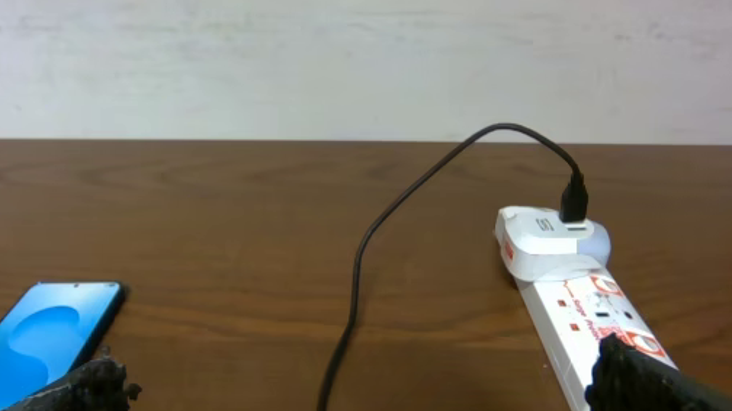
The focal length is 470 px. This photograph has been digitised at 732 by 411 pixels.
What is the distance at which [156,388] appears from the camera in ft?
0.912

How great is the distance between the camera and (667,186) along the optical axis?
1.681 feet

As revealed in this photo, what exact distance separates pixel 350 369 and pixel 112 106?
488 millimetres

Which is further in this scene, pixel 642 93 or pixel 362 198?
pixel 642 93

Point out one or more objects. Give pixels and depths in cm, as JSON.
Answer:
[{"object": "socket", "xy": [578, 307], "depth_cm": 30.5}]

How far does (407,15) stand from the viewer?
0.530 metres

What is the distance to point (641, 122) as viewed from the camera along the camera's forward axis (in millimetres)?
589

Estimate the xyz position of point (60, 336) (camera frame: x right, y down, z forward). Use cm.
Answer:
(-20.6, 8.8, 30.2)

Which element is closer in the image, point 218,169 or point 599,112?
point 218,169

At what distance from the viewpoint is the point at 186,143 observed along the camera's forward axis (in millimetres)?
604

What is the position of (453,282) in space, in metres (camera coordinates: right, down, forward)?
(0.068, 0.060, 0.370)

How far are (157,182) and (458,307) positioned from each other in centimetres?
35.5

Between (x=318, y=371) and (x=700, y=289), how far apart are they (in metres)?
0.299

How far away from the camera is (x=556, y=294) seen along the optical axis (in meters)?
0.318

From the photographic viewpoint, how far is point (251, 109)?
0.588m

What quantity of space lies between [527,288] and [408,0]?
34.3 cm

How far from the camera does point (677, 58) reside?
0.551 metres

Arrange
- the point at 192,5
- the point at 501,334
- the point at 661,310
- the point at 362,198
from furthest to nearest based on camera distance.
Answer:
the point at 192,5 → the point at 362,198 → the point at 661,310 → the point at 501,334
